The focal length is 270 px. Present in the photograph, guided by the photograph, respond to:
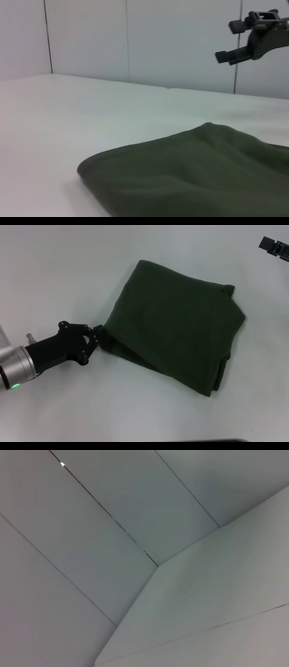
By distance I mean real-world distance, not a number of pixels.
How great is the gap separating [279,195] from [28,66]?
3.438 ft

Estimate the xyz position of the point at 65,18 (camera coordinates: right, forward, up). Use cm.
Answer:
(-30.5, 111.6, 36.9)

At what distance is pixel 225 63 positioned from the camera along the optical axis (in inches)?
33.55

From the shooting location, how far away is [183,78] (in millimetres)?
935

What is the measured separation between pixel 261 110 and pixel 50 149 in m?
0.480

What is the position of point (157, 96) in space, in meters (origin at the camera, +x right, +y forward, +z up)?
(0.047, 0.802, 0.040)

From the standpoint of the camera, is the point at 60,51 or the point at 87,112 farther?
the point at 60,51

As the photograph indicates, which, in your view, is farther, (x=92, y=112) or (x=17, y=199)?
(x=92, y=112)

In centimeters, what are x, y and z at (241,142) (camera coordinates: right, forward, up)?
(15.1, 42.2, -5.0)

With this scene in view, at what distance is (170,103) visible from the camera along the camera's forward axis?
726 millimetres

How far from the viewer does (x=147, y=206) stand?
0.289m

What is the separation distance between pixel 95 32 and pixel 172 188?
872 millimetres

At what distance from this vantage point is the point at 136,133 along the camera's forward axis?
519mm

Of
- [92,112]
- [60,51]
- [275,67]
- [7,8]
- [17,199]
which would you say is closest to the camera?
[17,199]

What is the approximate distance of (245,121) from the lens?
1.890 ft

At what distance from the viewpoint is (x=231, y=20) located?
0.814m

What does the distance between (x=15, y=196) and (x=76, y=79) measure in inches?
31.28

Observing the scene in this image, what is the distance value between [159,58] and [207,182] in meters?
0.682

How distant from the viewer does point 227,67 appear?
2.798 feet

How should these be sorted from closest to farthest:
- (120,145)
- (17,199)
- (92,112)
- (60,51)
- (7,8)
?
(17,199) → (120,145) → (92,112) → (7,8) → (60,51)

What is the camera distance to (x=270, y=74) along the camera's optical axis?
0.796 metres

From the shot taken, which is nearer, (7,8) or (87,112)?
(87,112)

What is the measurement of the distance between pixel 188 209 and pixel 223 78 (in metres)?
0.650
